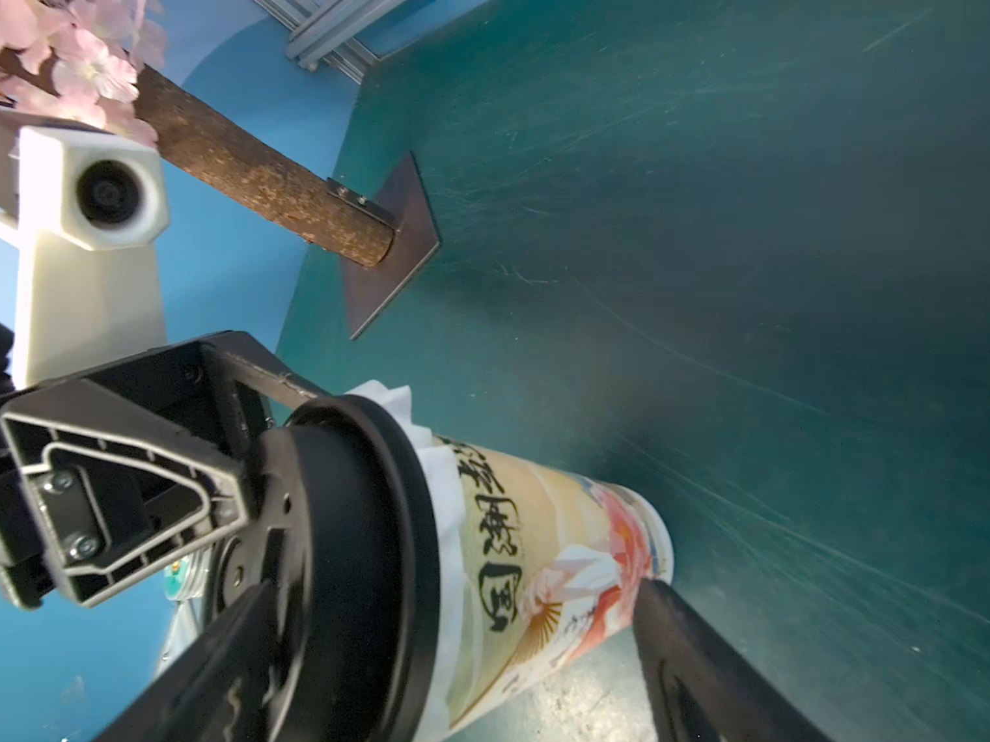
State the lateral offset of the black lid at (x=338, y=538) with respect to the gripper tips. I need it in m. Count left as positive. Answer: +0.023
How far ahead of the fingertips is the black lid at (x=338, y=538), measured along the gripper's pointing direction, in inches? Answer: 0.2
